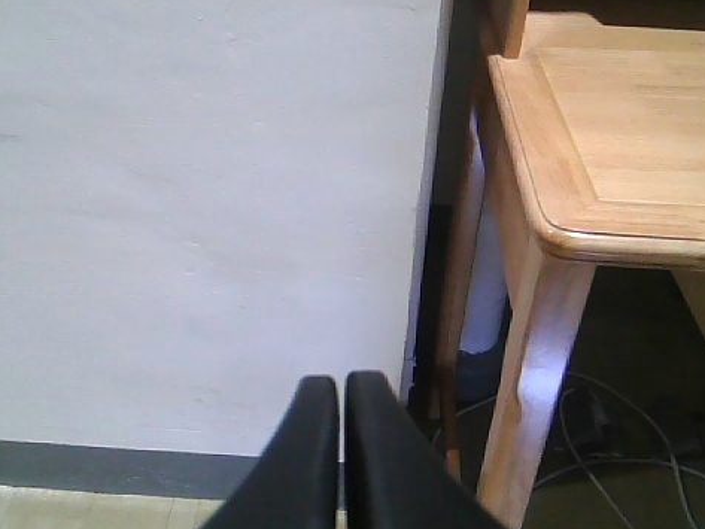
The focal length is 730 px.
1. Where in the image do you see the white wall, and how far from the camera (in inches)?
(149, 167), 32 inches
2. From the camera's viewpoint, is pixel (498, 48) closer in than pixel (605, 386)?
Yep
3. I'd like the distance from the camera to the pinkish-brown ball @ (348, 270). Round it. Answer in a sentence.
I don't see a pinkish-brown ball.
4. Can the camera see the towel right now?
Nope
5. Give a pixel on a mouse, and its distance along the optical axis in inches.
This photo doesn't show any mouse.
